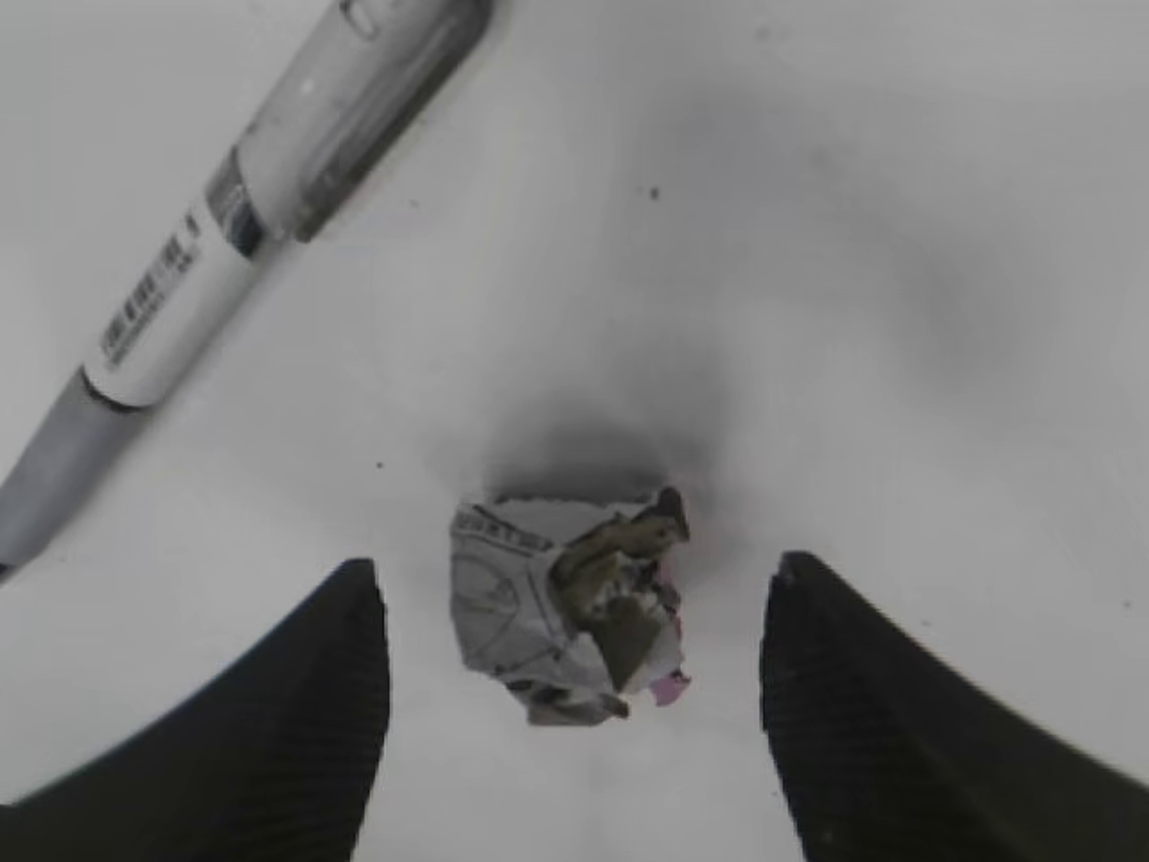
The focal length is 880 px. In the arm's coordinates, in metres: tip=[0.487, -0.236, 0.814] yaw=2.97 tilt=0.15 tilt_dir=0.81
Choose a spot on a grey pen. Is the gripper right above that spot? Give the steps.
Grey pen: pixel (377, 58)
Where the gripper would land: (569, 581)
Offset right in the image ≈ -0.024 m
Offset up in the image ≈ 0.064 m
Image right, in the arm's axes = (cos(yaw), sin(yaw)) = (cos(2.97), sin(2.97)) = (-0.985, 0.171)
Image up, in the arm's axes = (-sin(yaw), cos(yaw)) = (-0.171, -0.985)
Move = offset right * image right + offset up * image up = -0.024 * (-0.985, 0.171) + 0.064 * (-0.171, -0.985) = (0.013, -0.067) m
Goal = tip + move = (0.487, -0.236) + (0.013, -0.067) = (0.500, -0.303) m
Length of the move = sqrt(0.013^2 + (-0.067)^2) = 0.068 m
Lined up (within 0.02 m)? 0.068 >= 0.02, so no
